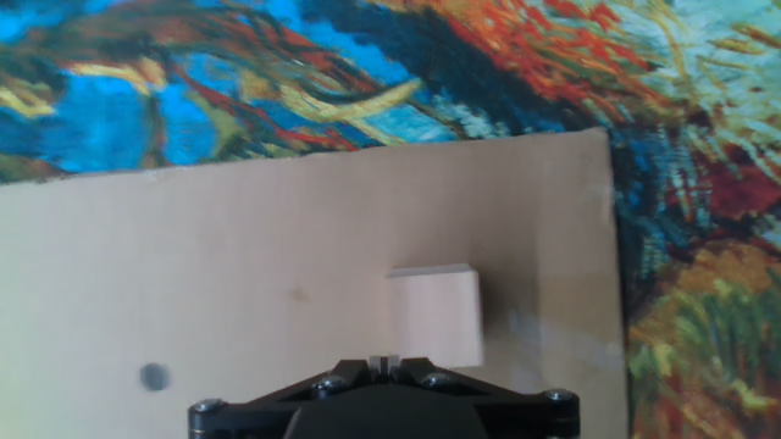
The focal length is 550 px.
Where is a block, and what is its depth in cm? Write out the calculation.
Pixel: (435, 292)
Opposite edges: (392, 320), (480, 314)
Apparent size = √((480 − 392)² + (320 − 314)²) = 88 px
Physical size ≈ 5.5 cm
Distance = focal length × physical size / apparent size = 550 × 5.5 / 88 = 34.4 cm
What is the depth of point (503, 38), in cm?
41.0
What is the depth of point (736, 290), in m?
0.409
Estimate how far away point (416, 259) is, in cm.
40.5
